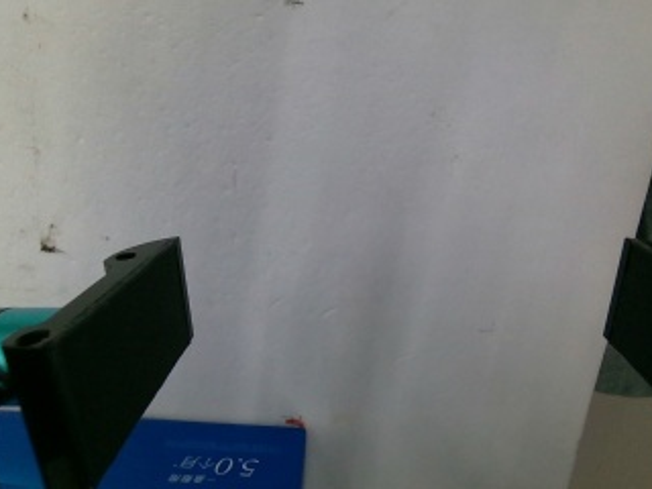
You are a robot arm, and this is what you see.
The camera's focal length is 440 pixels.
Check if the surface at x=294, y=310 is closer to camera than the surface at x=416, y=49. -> no
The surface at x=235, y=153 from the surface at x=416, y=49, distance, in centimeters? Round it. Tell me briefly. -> Approximately 9 centimeters.
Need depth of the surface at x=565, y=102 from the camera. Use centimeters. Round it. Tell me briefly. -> Around 18 centimeters.
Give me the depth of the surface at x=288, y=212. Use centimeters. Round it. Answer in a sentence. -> It's about 19 centimeters away.
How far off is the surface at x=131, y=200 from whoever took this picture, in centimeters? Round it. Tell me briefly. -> Approximately 19 centimeters.
